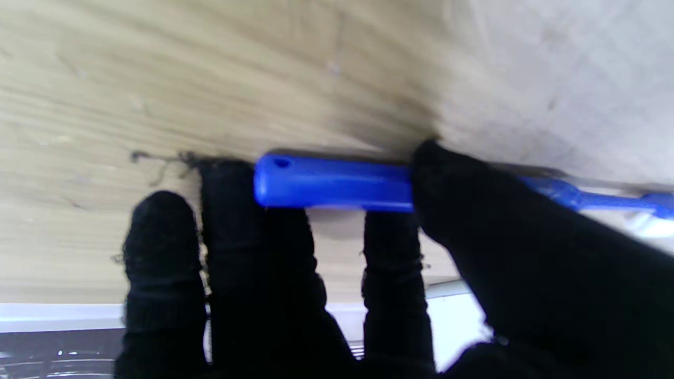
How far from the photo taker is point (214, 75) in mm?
58

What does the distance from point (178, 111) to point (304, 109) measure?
29 mm

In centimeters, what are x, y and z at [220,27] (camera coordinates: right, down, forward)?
(-1.9, -2.9, 5.0)

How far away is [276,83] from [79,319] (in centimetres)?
50.2

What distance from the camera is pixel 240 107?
6.7 centimetres

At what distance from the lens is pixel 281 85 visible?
2.43 inches

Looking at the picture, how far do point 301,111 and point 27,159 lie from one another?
0.077 meters

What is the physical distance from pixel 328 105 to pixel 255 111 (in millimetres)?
17

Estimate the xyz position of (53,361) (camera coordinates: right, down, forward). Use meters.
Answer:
(-0.358, 0.219, 0.367)

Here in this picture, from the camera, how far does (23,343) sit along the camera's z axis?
35.8 cm

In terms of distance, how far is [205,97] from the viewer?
0.063m

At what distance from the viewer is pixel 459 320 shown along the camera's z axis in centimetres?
32.2

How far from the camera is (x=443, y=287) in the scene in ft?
1.128

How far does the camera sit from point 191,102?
2.52 inches

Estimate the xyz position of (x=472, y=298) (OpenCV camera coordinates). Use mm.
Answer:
(161, 118, 321)

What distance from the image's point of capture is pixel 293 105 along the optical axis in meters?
0.067

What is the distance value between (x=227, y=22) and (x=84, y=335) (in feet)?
1.686
